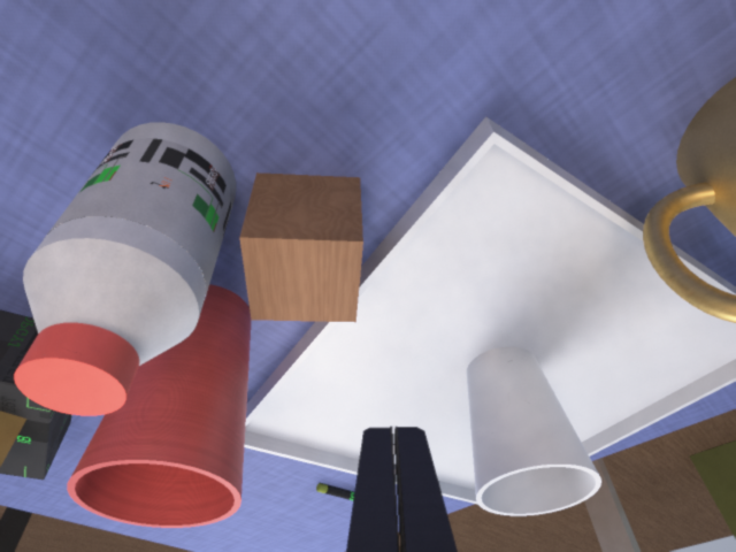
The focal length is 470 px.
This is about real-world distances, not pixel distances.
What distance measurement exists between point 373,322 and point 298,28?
0.172m

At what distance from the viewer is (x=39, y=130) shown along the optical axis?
0.206 metres

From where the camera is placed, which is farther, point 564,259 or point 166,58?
point 564,259

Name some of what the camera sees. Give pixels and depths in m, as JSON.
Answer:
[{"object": "pen", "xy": [335, 491], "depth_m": 0.460}, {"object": "cup", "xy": [176, 429], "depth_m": 0.198}, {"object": "bottle", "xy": [124, 267], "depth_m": 0.147}, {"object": "cube", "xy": [303, 247], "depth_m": 0.193}, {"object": "tray", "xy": [489, 297], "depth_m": 0.285}]

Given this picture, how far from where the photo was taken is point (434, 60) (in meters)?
0.192

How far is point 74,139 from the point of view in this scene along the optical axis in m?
0.209

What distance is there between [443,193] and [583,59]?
0.257ft

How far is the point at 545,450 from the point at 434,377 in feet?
0.329

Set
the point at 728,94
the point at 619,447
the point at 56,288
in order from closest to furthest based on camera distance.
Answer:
1. the point at 56,288
2. the point at 728,94
3. the point at 619,447

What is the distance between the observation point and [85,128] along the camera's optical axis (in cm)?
20.6

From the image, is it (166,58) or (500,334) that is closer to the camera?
(166,58)

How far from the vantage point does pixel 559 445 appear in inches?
10.15

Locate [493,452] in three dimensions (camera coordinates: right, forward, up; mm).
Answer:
(72, 267, -100)

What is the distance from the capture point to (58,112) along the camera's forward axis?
20.1 cm

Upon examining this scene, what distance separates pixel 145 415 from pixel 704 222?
0.296 m

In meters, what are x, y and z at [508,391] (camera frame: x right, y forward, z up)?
(0.087, 0.289, -0.071)

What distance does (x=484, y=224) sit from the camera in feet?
0.809

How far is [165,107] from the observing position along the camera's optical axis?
7.92 inches
